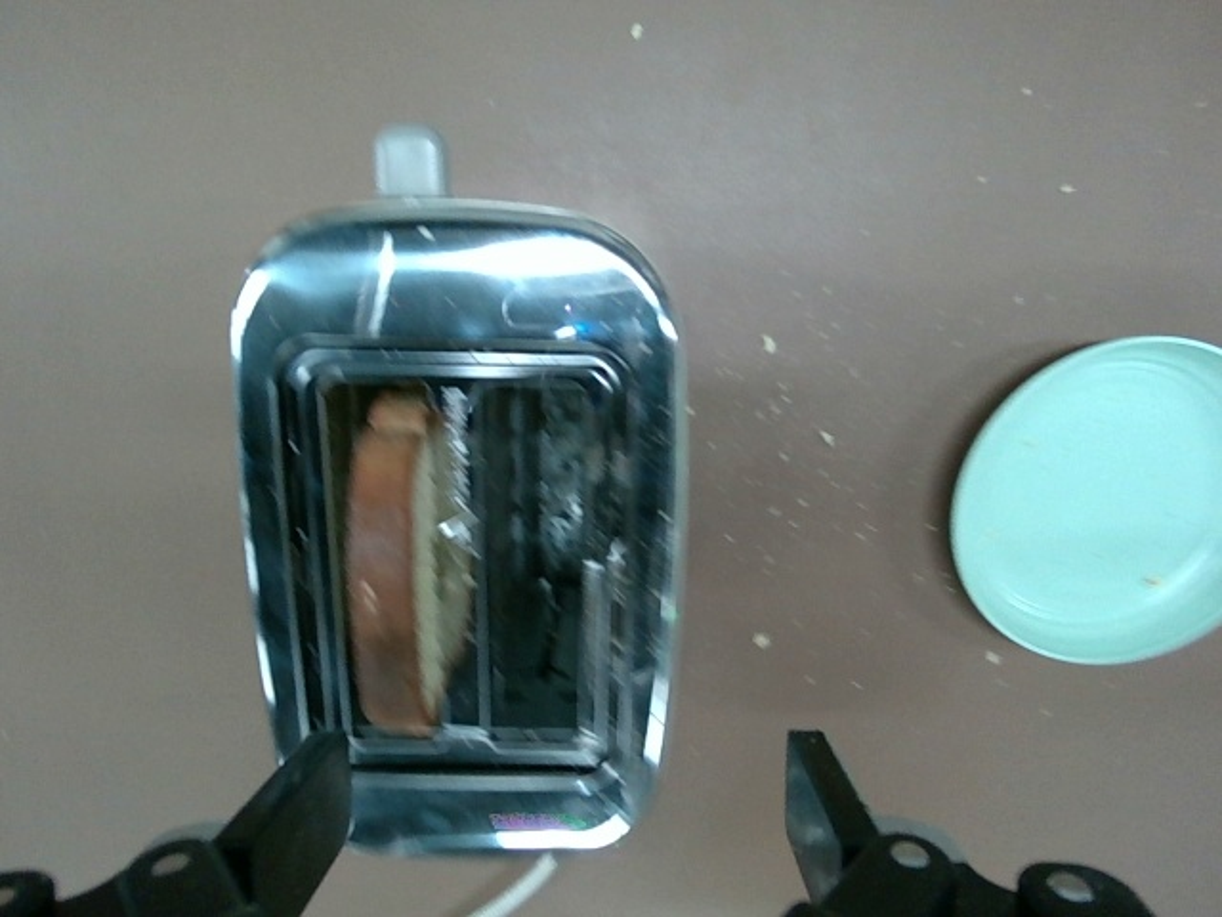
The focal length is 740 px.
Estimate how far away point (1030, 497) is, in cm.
44.1
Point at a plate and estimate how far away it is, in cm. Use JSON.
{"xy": [1089, 491], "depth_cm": 44.0}
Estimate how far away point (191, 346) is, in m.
0.412
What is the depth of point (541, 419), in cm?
24.8
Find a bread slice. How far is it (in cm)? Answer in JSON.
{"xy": [409, 577], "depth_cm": 21.2}
